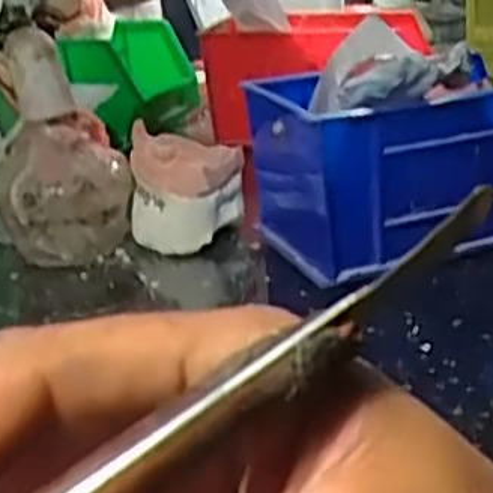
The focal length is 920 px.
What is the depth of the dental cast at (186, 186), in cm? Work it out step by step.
Edge pixels: (178, 134), (178, 255)
True size ~ 6.9 cm
Size in the image = 255 - 134 = 121 px
Depth = focal length * true size / size in the image = 920 * 6.9 / 121 = 52.5 cm
